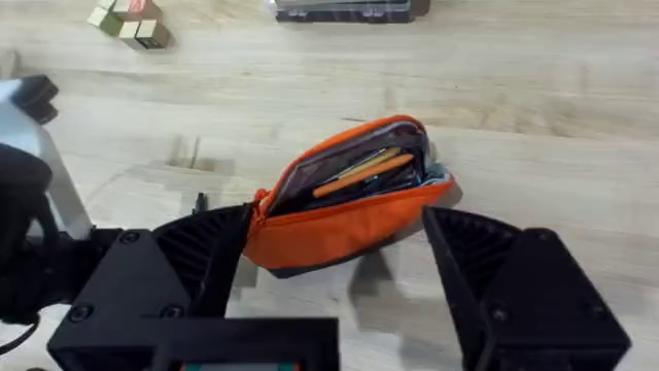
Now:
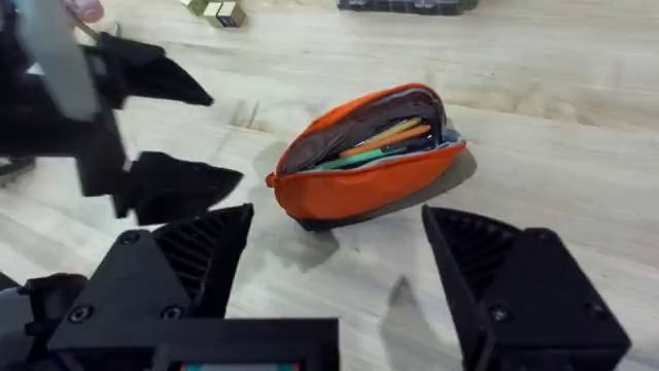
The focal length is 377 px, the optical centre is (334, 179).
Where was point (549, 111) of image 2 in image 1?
[520, 125]
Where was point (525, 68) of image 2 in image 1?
[489, 78]
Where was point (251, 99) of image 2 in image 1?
[190, 133]
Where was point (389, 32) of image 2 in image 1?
[338, 45]
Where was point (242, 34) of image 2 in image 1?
[169, 56]
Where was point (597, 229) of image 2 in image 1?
[586, 250]
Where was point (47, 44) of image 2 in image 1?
out of view
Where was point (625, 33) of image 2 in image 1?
[585, 34]
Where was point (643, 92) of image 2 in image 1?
[611, 97]
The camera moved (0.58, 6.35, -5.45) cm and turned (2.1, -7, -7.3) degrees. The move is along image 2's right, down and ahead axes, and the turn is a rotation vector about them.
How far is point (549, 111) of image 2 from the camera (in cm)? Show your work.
Match in image 1: (520, 125)
Lens distortion: small
Without the rotation = (520, 125) rotated by (-2.1, 7, 7.3) degrees = (585, 164)
Shift in y = 164 − 111 = 53 px
Pixels from centre = 164 − 179 = -15 px
Depth = (focal length × move down − pixels from centre × move ahead) / shift = (377 × 6.35 − (-15) × (-5.45)) / 53 = (2393.95 − 81.75) / 53 = 2312.2 / 53 = 43.6 cm
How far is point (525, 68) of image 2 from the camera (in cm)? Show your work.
Match in image 1: (489, 78)
Lens distortion: small
Without the rotation = (489, 78) rotated by (-2.1, 7, 7.3) degrees = (556, 111)
Shift in y = 111 − 68 = 43 px
Pixels from centre = 111 − 179 = -68 px
Depth = (focal length × move down − pixels from centre × move ahead) / shift = (377 × 6.35 − (-68) × (-5.45)) / 43 = (2393.95 − 370.6) / 43 = 2023.35 / 43 = 47.1 cm
